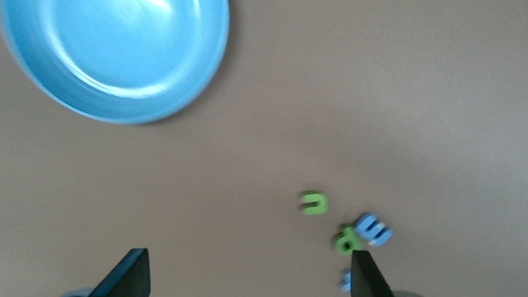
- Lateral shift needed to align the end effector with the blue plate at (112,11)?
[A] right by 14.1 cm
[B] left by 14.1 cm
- B
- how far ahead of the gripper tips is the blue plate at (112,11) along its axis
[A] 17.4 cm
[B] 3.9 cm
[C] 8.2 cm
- A
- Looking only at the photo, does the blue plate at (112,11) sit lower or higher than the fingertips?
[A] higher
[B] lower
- A
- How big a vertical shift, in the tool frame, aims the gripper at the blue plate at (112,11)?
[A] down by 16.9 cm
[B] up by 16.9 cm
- B
